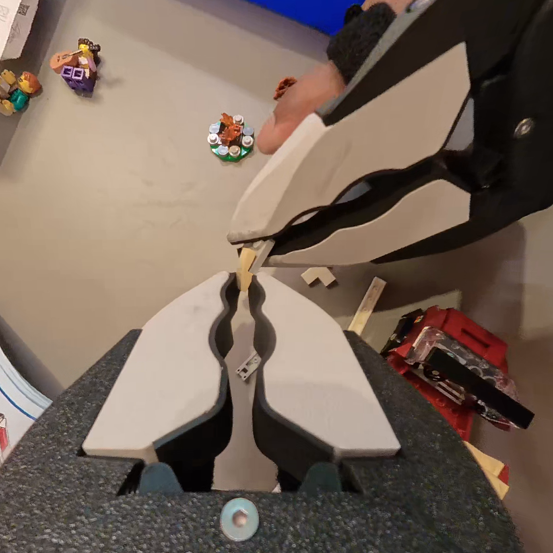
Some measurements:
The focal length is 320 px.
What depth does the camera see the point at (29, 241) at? 206 millimeters.
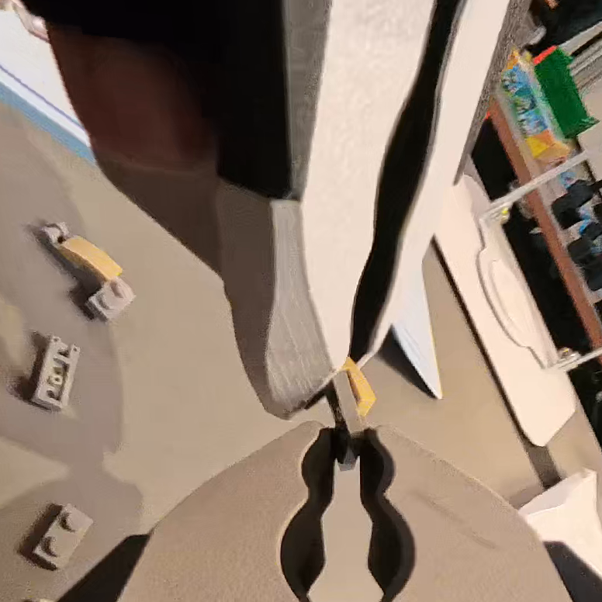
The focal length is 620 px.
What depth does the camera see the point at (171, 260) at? 244 millimeters.
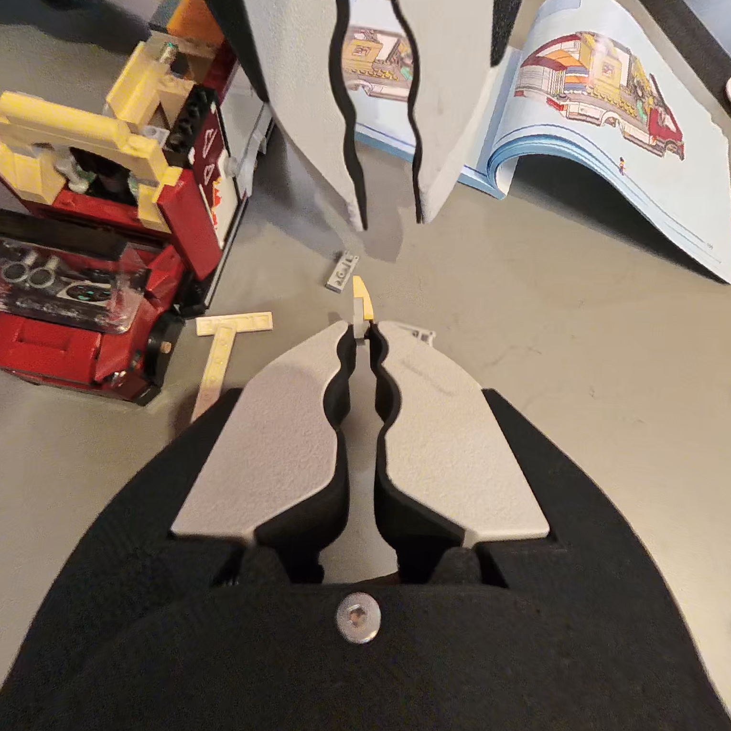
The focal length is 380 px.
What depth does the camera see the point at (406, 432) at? 84 millimeters.
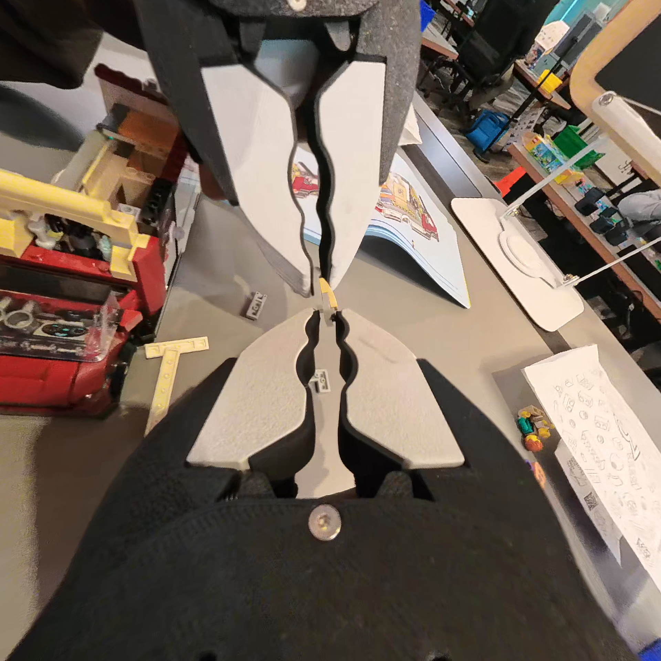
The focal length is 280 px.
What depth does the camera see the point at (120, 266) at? 124 millimeters.
